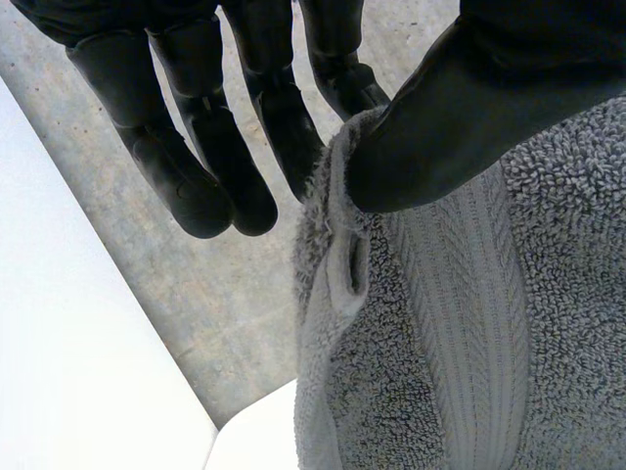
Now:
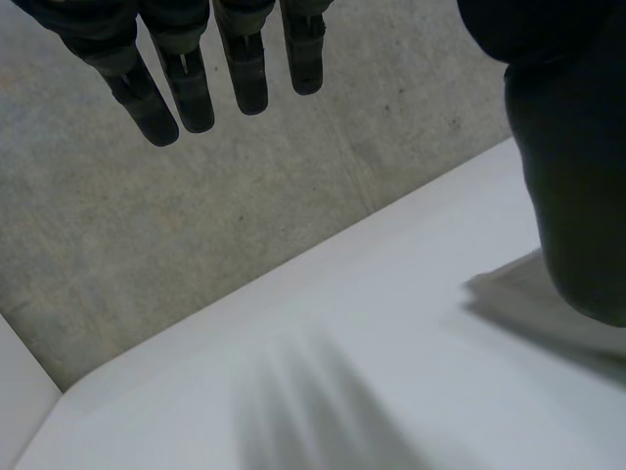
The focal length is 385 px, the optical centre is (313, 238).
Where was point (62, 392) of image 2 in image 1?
[218, 429]
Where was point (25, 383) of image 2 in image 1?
[194, 419]
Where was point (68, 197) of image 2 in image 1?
[222, 260]
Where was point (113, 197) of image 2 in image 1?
[256, 258]
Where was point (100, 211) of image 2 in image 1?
[246, 271]
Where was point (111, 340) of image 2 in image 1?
[255, 383]
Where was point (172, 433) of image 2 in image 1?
out of view
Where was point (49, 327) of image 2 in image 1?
[207, 371]
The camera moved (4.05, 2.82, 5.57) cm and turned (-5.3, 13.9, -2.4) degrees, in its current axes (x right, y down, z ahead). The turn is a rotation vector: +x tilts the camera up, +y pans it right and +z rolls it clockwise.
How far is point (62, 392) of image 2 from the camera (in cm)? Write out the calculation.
Match in image 1: (218, 429)
Lens distortion: small
Without the rotation = (218, 429) rotated by (5.3, -13.9, 2.4) degrees = (109, 396)
Disparity in x = 109 - 62 = 47 px
Pixels from centre = 109 - 313 = -204 px
Depth = (focal length × move right - pixels from centre × move ahead) / disparity = (385 × 4.05 - (-204) × 5.57) / 47 = (1559.25 - (-1136.28)) / 47 = 2695.53 / 47 = 57.4 cm
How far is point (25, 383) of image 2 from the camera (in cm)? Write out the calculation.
Match in image 1: (194, 419)
Lens distortion: small
Without the rotation = (194, 419) rotated by (5.3, -13.9, 2.4) degrees = (81, 387)
Disparity in x = 81 - 25 = 56 px
Pixels from centre = 81 - 313 = -232 px
Depth = (focal length × move right - pixels from centre × move ahead) / disparity = (385 × 4.05 - (-232) × 5.57) / 56 = (1559.25 - (-1292.24)) / 56 = 2851.49 / 56 = 50.9 cm
